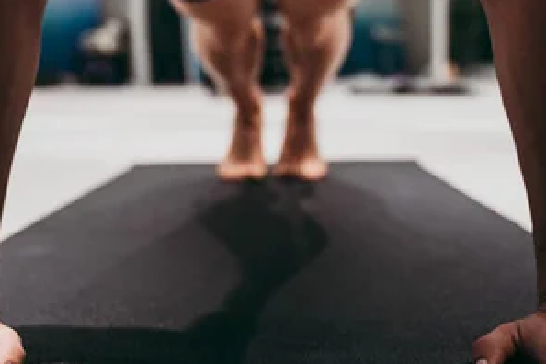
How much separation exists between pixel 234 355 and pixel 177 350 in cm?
7

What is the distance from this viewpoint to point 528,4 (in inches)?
33.8

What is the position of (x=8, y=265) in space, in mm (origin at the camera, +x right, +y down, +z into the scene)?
(-445, 141, 1386)

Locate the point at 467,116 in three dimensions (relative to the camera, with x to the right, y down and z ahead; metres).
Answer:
(1.21, -0.41, 5.35)

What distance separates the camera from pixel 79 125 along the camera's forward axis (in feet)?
16.0

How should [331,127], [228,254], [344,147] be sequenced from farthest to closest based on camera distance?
[331,127] → [344,147] → [228,254]

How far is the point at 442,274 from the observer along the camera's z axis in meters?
1.33

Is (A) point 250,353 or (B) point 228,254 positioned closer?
(A) point 250,353

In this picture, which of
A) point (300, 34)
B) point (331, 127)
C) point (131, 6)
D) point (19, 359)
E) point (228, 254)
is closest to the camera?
point (19, 359)

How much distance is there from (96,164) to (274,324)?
2.08 meters

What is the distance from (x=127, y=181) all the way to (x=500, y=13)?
1.61 metres

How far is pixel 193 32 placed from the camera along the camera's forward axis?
2327 millimetres

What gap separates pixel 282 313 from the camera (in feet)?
3.65

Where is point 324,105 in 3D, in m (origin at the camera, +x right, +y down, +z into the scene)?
(0.40, -0.60, 6.63)

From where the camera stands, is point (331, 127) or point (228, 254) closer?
point (228, 254)

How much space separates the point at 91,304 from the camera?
116 cm

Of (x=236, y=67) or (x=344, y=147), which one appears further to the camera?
(x=344, y=147)

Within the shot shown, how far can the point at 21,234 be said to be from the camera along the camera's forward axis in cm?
165

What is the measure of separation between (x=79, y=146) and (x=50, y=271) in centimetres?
242

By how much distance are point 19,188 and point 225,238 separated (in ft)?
3.48

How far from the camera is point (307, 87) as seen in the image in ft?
7.74

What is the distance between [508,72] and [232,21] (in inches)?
50.9

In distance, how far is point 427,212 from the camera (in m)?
1.88
